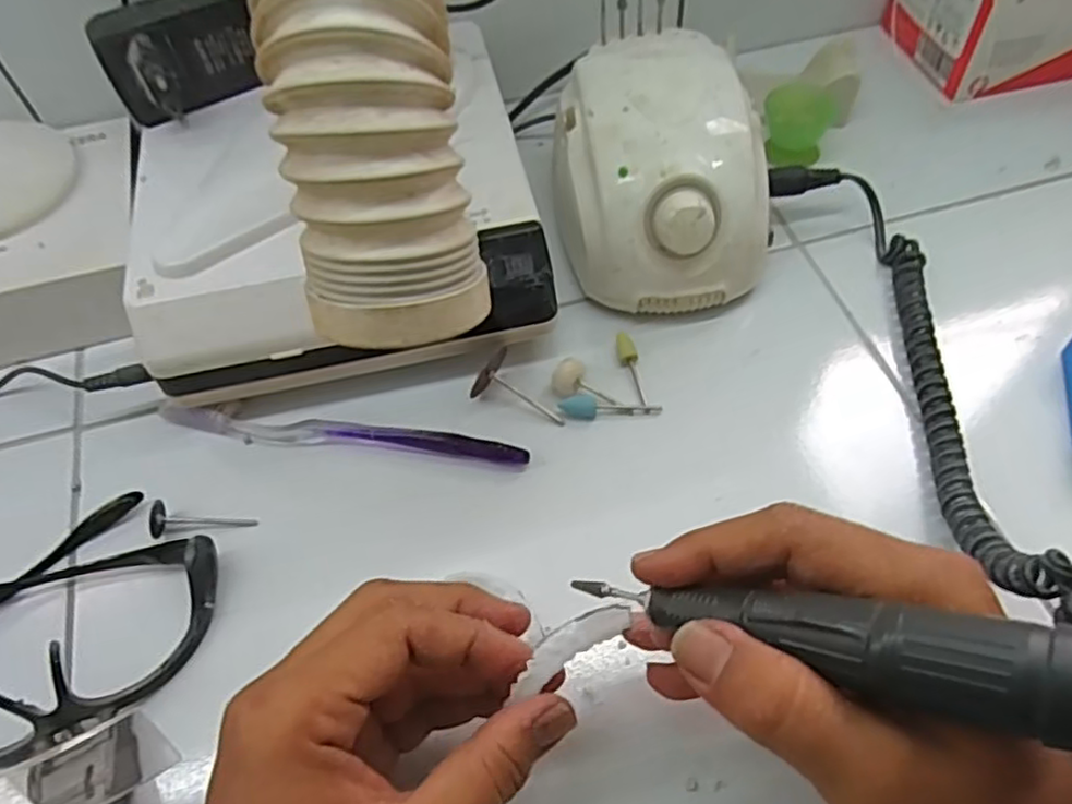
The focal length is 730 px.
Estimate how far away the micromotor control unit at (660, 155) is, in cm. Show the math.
Edges: (662, 30), (660, 316)
Real size ≈ 15.3 cm
Size in pixels = √((662 - 660)² + (316 - 30)²) = 286 px
Depth = focal length × real size / size in pixels = 730 × 15.3 / 286 = 39.1 cm
